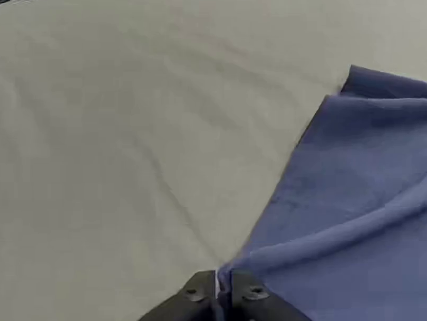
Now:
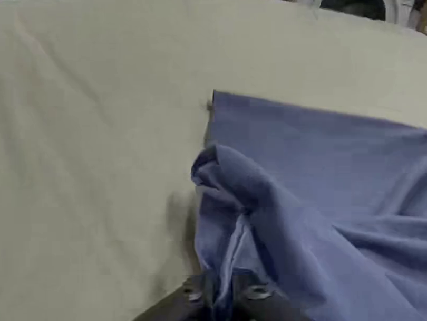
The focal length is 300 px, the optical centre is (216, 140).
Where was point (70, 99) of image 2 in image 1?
[92, 77]
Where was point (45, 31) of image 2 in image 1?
[46, 26]
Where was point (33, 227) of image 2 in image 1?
[87, 190]
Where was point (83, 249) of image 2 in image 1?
[141, 198]
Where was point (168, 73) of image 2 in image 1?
[178, 40]
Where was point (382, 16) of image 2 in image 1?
out of view
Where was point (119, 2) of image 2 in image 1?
out of view
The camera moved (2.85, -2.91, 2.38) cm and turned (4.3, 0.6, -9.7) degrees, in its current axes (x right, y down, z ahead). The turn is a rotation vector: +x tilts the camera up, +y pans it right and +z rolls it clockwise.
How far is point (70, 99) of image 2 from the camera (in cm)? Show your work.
In image 1: (92, 77)
Lens distortion: too large to triangulate
Depth ≈ 32.9 cm
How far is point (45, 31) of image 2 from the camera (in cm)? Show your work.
In image 1: (46, 26)
Lens distortion: too large to triangulate
Depth ≈ 48.1 cm
